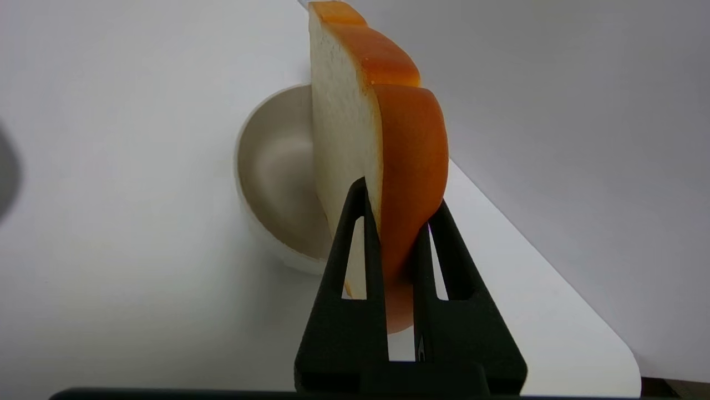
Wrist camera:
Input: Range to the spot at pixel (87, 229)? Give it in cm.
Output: about 20.8 cm
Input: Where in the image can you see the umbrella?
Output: umbrella not found
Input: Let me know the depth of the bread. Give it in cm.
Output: about 9.8 cm
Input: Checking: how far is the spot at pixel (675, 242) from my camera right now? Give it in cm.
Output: about 23.1 cm
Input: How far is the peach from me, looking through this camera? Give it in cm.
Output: not visible
